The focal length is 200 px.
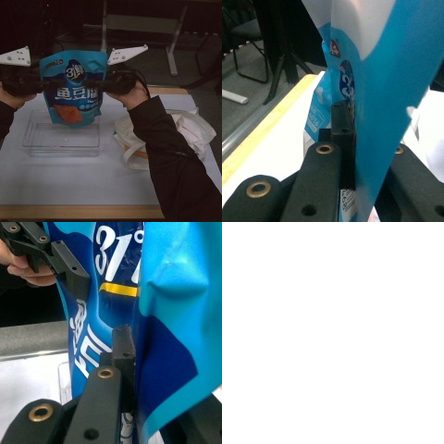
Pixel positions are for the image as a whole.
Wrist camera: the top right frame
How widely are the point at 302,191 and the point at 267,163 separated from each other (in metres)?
0.44

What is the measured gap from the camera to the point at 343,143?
84 millimetres

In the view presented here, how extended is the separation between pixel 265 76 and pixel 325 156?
78.10 inches

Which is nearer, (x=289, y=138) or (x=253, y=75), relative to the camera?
(x=289, y=138)

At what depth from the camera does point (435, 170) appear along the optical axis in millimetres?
434

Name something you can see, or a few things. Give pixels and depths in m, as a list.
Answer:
- blue bag (397, 65): 0.048 m

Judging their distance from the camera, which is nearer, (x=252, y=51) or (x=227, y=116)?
(x=227, y=116)

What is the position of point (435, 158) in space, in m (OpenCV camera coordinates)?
(0.231, 0.108, 0.456)

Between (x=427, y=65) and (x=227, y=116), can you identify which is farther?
(x=227, y=116)

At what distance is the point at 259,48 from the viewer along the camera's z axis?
2086 millimetres

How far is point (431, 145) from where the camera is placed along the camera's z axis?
0.48 meters

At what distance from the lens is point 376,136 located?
60mm

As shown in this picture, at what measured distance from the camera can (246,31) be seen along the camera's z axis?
162.7cm

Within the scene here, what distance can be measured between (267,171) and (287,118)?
0.17 m

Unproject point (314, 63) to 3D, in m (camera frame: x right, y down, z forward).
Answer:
(-0.166, -0.415, 1.750)

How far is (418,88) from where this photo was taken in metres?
0.04

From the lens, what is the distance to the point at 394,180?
0.06m

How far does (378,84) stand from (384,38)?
12 millimetres
